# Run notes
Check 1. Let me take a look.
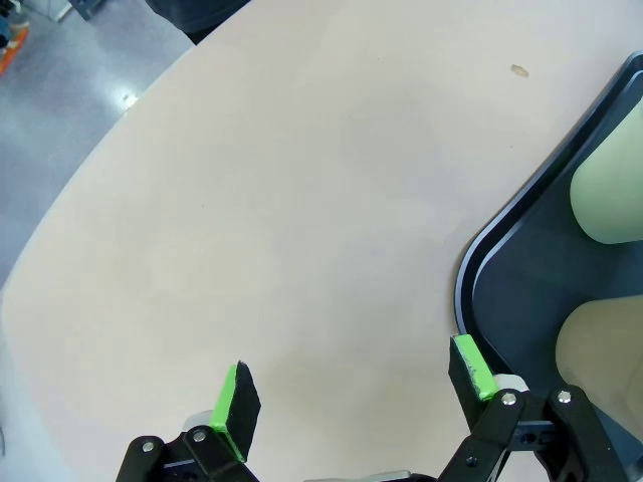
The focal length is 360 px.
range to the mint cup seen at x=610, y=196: 6.6 in
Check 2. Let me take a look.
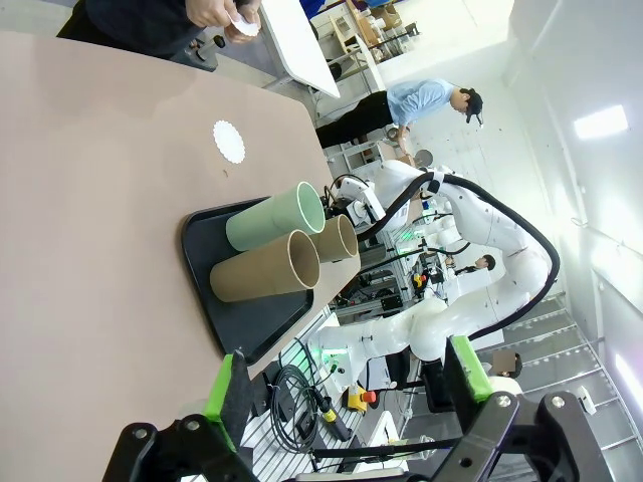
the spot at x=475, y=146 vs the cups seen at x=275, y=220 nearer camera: The cups seen at x=275, y=220
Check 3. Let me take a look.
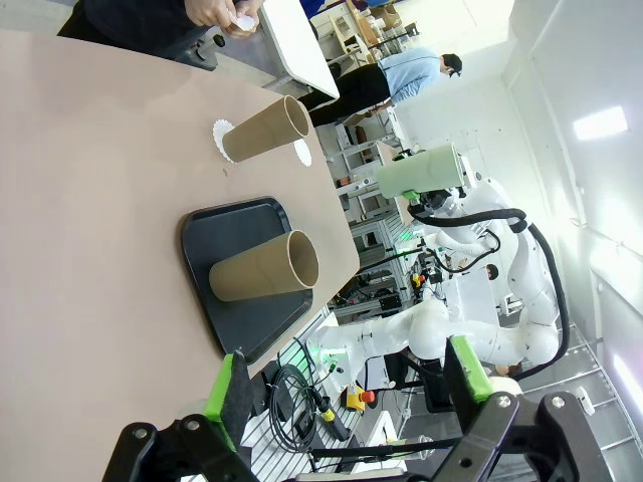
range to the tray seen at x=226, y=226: 24.9 in
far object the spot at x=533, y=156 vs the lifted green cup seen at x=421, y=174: The spot at x=533, y=156
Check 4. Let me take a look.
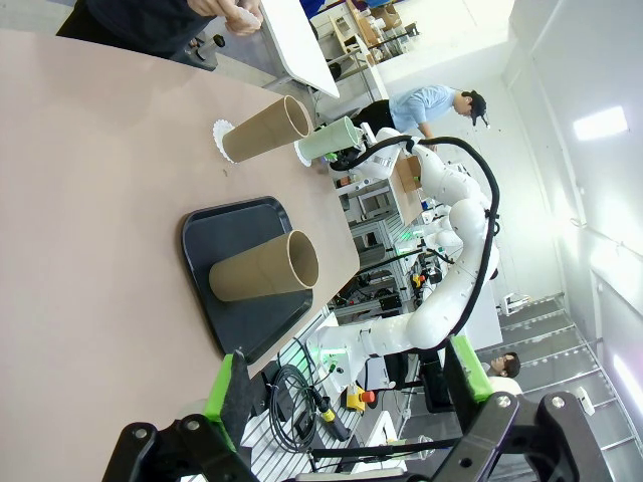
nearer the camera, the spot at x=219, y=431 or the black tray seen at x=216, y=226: The spot at x=219, y=431
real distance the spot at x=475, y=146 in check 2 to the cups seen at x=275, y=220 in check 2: 209.4 in
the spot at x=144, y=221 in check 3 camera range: 18.5 in
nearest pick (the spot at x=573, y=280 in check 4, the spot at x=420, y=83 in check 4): The spot at x=420, y=83 in check 4
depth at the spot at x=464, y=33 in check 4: 133.5 in
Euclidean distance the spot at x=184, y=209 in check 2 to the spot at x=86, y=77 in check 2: 10.3 in
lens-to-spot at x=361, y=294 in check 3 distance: 117.4 in
